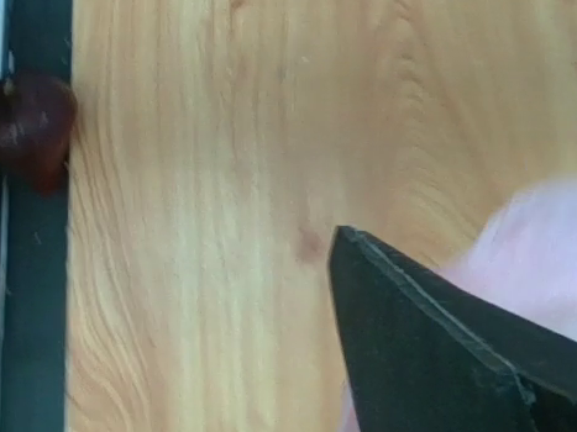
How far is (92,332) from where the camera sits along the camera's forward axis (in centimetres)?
37.0

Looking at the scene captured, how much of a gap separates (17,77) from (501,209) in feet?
0.771

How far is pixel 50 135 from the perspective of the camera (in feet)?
1.195

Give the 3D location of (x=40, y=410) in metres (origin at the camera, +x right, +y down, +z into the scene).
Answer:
(-0.117, 0.091, 0.365)

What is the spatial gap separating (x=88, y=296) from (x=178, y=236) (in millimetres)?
52

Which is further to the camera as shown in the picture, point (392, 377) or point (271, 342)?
point (271, 342)

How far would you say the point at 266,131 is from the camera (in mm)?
395

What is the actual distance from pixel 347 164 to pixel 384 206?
2.6 cm

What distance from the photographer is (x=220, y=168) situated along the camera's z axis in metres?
0.390

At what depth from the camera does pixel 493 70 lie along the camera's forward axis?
406mm

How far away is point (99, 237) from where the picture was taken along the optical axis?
0.379m

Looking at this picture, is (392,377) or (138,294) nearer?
(392,377)

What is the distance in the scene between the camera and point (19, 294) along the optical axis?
376 mm

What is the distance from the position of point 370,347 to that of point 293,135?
0.270 m

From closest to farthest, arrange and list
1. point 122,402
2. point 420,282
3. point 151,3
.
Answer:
1. point 420,282
2. point 122,402
3. point 151,3

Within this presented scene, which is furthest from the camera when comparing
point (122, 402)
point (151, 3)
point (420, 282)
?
point (151, 3)

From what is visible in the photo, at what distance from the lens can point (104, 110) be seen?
1.290ft

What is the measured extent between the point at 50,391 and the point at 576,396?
12.83 inches

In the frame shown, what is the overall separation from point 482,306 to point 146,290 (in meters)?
0.279

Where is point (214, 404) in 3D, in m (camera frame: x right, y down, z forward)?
(-0.035, 0.085, 0.366)

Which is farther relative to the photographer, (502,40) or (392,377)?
(502,40)

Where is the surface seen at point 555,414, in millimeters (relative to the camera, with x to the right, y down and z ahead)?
(23, 17, 77)

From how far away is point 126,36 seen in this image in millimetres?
402
